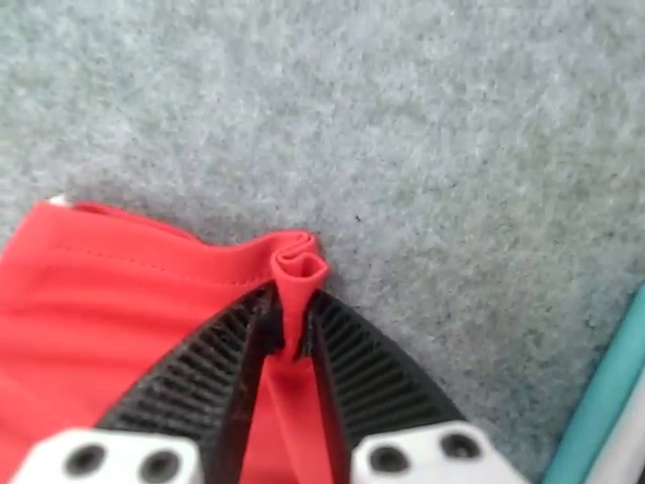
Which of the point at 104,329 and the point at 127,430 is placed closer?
the point at 127,430

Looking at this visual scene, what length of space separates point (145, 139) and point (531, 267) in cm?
10.4

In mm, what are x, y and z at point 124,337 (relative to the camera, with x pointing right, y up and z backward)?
(-51, -26, -120)

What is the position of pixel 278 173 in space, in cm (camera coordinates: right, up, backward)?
(-1.0, 1.6, -11.6)

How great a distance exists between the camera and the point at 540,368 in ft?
0.41

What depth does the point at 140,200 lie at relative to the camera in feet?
0.39

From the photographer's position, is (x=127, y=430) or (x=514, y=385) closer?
(x=127, y=430)

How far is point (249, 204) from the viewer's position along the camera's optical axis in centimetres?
11.8

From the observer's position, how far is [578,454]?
12.1cm

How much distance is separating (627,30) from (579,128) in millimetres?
25

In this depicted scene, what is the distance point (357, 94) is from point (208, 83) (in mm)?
36

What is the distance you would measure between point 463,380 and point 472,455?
5.4cm

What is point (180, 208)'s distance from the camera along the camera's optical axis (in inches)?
4.66

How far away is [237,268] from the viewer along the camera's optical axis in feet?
0.38

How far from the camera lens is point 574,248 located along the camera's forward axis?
0.12 meters

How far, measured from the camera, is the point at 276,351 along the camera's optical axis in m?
0.12

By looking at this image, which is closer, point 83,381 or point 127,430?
point 127,430

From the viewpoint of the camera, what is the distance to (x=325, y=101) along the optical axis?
0.370 ft

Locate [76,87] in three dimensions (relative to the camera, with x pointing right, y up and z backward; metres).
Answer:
(-0.059, 0.037, -0.113)

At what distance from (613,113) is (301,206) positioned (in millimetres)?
80

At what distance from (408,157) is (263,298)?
2.01 inches
